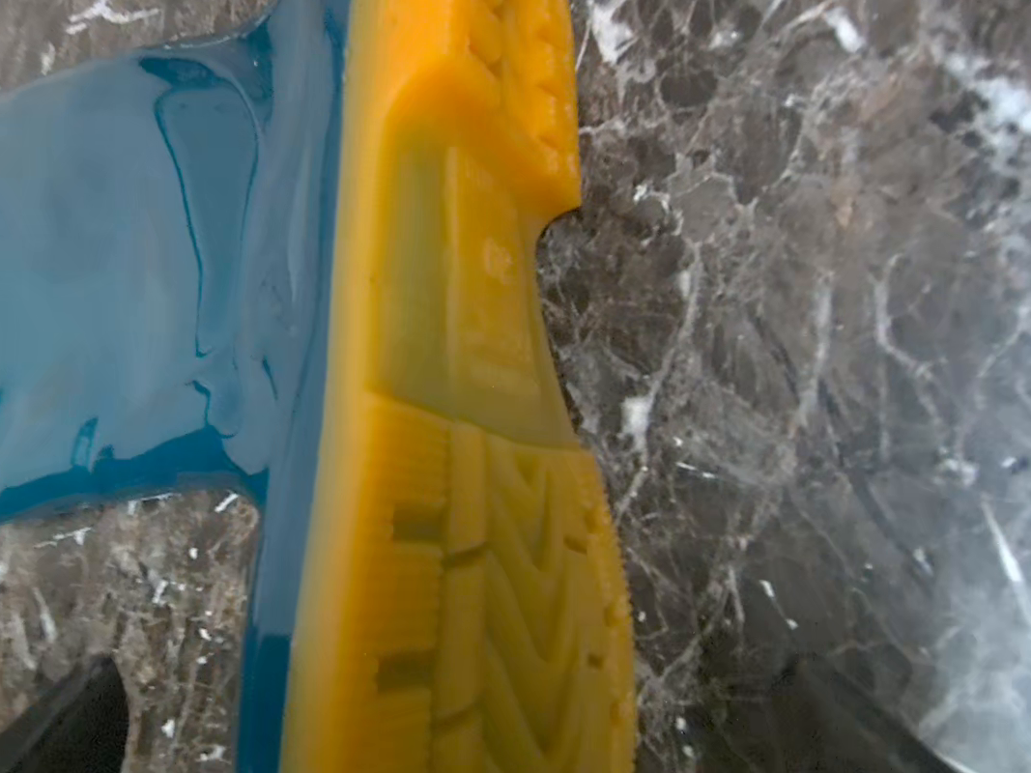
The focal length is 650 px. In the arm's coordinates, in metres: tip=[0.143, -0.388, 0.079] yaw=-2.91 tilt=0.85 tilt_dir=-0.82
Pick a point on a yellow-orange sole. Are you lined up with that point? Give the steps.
Yellow-orange sole: at (458, 737)
Going straight down, the gripper lands at: (447, 689)
Offset right in the image ≈ 0.003 m
Offset up in the image ≈ -0.005 m
Image right, in the arm's axes = (cos(yaw), sin(yaw)) = (cos(-2.91), sin(-2.91)) = (-0.973, -0.230)
Image up, in the arm's axes = (-sin(yaw), cos(yaw)) = (0.230, -0.973)
Move = offset right × image right + offset up × image up = 0.003 × (-0.973, -0.230) + (-0.005) × (0.230, -0.973) = (-0.004, 0.004) m
Goal = tip + move = (0.143, -0.388) + (-0.004, 0.004) = (0.139, -0.384) m
Length of the move = √((-0.004)² + 0.004²) = 0.006 m
Lined up (within 0.02 m)? 0.006 < 0.02, so yes
